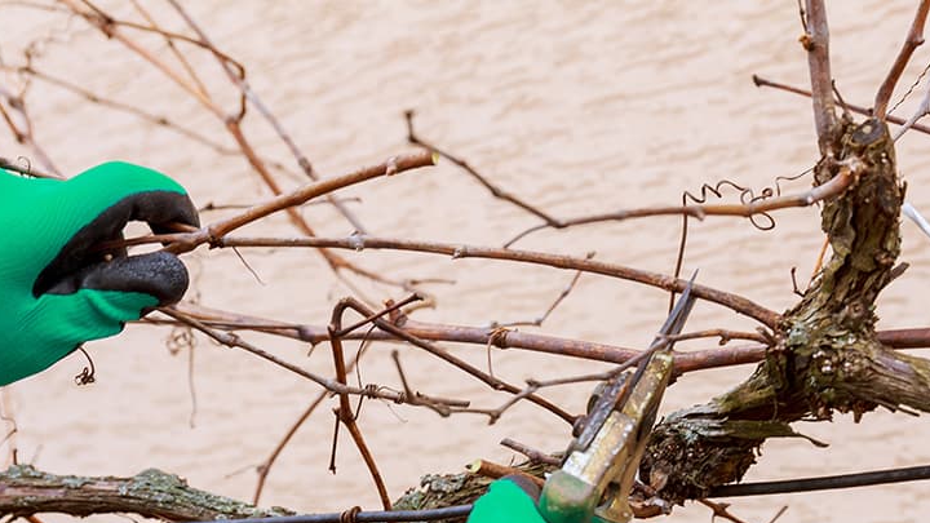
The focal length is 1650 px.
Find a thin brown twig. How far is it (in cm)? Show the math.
Pixel: (495, 255)
Opposite edges: (154, 239), (774, 317)
Size in the image = sqrt((774 - 154)^2 + (317 - 239)^2) = 625 px
Real size: about 26.7 cm
Depth = focal length * real size / size in the image = 1650 * 26.7 / 625 = 70.5 cm
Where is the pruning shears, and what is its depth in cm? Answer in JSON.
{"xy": [614, 440], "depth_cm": 63.3}
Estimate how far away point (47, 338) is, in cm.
70.7
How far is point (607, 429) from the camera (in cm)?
63.7
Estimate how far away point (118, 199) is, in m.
0.704
